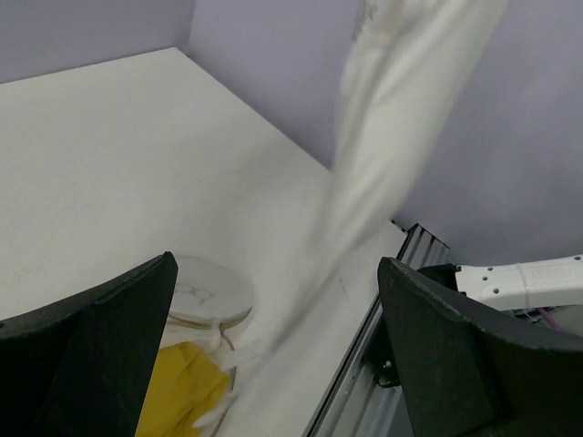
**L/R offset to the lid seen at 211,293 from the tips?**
10.1 cm to the left.

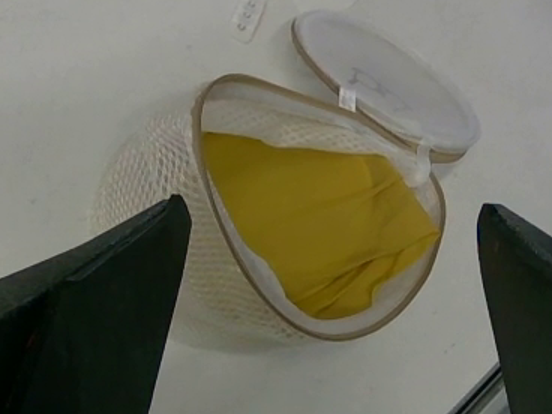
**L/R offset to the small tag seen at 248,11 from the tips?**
8.1 cm to the left.

